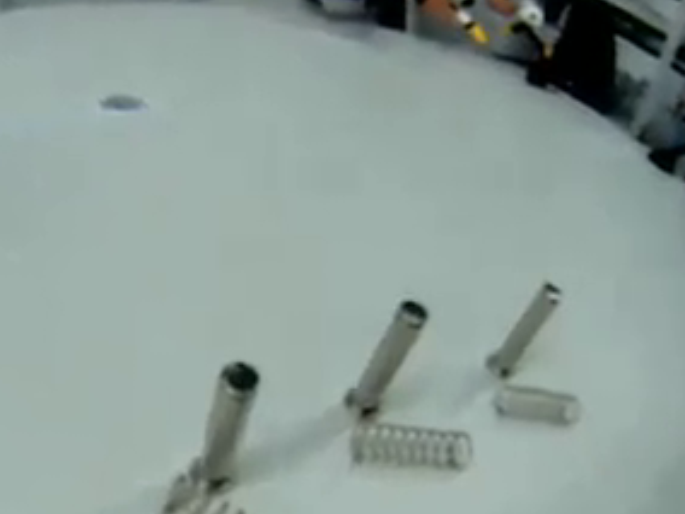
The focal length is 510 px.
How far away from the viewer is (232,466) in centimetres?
16.3

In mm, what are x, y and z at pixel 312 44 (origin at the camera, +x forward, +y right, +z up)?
(808, -32, 356)

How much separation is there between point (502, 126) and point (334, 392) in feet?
2.097

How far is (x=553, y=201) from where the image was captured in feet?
1.784

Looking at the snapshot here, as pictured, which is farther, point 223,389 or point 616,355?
point 616,355

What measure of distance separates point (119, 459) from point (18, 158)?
0.817 feet

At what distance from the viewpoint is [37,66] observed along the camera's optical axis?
462 millimetres

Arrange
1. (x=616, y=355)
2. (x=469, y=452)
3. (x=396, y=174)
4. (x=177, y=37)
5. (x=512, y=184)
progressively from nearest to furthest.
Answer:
(x=469, y=452) → (x=616, y=355) → (x=396, y=174) → (x=512, y=184) → (x=177, y=37)

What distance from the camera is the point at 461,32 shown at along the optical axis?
4.799 feet

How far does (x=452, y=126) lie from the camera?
62.7cm

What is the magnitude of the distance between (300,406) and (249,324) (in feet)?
0.164

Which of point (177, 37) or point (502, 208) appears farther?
point (177, 37)

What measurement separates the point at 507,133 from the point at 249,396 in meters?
0.675

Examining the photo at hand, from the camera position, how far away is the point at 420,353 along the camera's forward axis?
26.0cm

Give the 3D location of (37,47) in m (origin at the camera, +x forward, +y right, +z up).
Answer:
(0.524, -0.355, 0.286)

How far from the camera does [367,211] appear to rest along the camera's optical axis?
0.365 meters

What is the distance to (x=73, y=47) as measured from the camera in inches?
21.20

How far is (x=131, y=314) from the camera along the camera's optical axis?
21.7 centimetres

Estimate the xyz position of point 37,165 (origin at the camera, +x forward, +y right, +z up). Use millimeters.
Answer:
(297, -198, 71)

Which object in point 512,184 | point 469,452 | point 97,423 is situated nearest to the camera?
point 97,423

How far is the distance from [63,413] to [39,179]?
186 mm

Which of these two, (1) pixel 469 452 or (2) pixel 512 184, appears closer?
(1) pixel 469 452

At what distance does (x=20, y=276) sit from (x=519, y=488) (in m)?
0.260
